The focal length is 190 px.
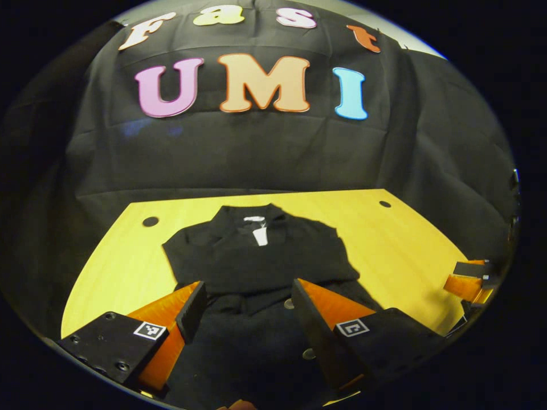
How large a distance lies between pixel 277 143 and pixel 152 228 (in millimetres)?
549

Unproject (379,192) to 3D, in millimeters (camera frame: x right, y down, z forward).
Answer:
(498, -65, 742)

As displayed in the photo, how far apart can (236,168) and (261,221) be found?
1.104 ft

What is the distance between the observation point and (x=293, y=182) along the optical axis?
2.508 ft

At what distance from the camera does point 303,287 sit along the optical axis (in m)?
0.121

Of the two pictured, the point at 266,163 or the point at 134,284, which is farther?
the point at 266,163

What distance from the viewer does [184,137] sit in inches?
22.74

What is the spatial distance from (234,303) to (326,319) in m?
0.191

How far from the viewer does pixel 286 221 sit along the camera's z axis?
444 millimetres

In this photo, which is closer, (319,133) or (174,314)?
(174,314)

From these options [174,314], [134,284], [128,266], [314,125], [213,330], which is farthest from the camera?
[314,125]

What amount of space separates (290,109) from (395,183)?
62.0 cm

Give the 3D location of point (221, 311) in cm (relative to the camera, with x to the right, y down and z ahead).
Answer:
(-6.8, 17.5, 21.1)

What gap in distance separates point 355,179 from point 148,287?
89.9 cm

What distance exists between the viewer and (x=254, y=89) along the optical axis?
52.2cm

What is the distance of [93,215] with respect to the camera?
1.916ft

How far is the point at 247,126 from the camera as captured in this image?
1.989 ft

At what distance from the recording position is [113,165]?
542 millimetres

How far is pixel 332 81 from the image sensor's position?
532 millimetres

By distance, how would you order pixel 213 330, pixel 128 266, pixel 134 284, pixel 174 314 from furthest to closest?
1. pixel 128 266
2. pixel 134 284
3. pixel 213 330
4. pixel 174 314

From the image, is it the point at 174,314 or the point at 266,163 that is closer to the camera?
the point at 174,314

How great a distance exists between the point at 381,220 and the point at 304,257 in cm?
36.0

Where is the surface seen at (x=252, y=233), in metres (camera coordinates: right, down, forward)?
(-0.049, 0.077, 0.416)
